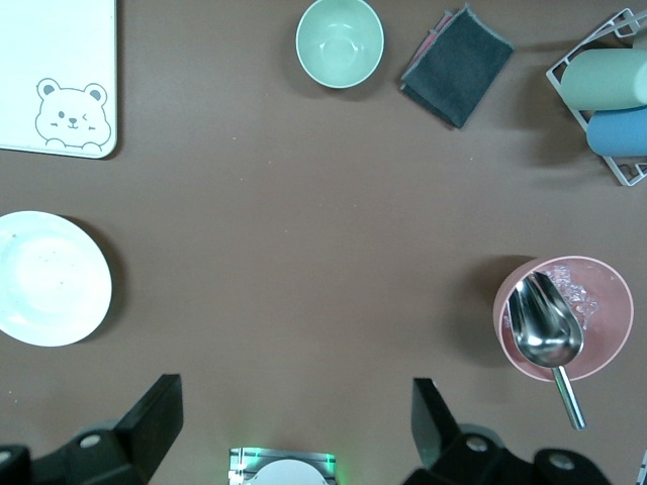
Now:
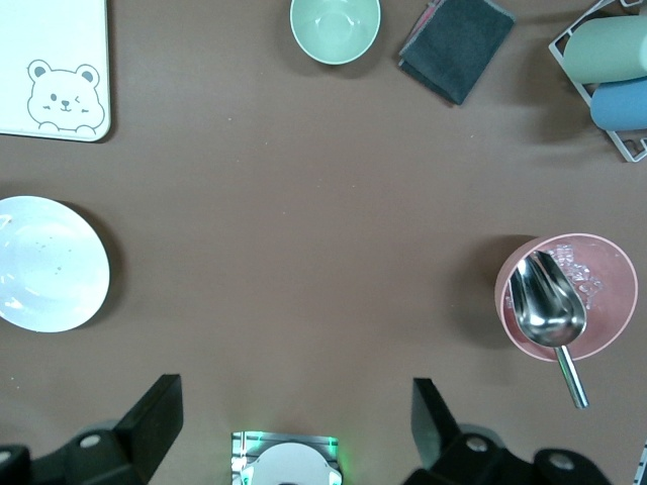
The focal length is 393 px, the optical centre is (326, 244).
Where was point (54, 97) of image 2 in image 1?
[61, 114]
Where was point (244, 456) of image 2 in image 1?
[241, 472]
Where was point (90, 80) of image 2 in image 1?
[98, 98]
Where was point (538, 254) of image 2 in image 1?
[535, 274]
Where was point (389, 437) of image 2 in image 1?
[387, 454]
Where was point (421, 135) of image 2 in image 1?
[421, 157]
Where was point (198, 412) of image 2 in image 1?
[196, 428]
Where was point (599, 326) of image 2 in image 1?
[596, 347]
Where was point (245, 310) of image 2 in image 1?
[245, 326]
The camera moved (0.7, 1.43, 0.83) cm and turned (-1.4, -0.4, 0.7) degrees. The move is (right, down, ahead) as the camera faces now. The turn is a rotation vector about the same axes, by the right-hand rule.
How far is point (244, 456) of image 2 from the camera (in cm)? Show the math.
Match in image 1: (241, 472)
Lens distortion: small
With the camera's turn undone = (241, 472) rotated by (1.4, 0.4, -0.7) degrees = (248, 460)
Parallax in x = 248 - 244 = 4 px, too small to triangulate
Depth by eye ≈ 73.1 cm
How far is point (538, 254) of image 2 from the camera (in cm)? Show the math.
Match in image 1: (535, 274)
Lens distortion: small
With the camera's turn undone = (535, 274) rotated by (1.4, 0.4, -0.7) degrees = (539, 262)
Parallax in y = 262 - 254 = 8 px, too small to triangulate
Depth by eye ≈ 59.3 cm
